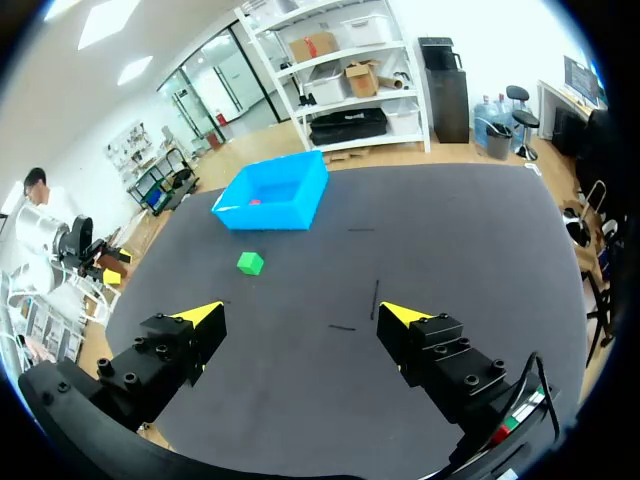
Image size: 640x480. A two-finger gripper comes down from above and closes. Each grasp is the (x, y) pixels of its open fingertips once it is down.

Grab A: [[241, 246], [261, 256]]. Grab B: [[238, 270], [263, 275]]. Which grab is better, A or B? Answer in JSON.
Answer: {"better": "B", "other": "finger_hits_object"}

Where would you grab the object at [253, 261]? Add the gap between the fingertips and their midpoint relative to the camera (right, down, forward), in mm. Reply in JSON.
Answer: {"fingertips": [[239, 276], [268, 255]], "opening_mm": 68, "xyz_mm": [-100, 60, 374]}

